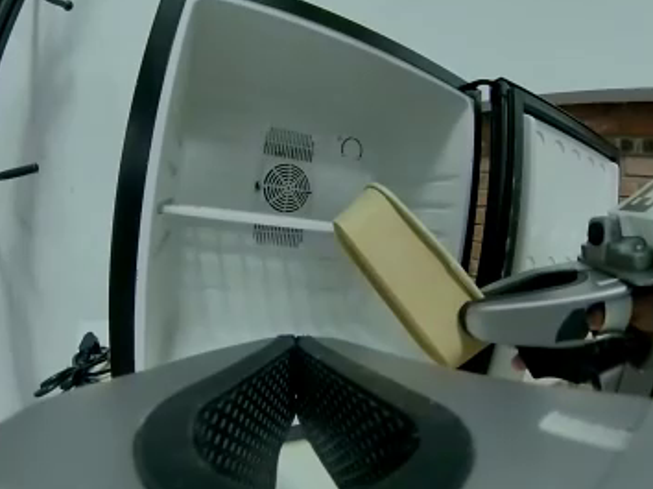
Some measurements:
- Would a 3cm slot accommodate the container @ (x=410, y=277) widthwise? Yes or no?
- No.
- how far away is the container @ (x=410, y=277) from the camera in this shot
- 180mm.
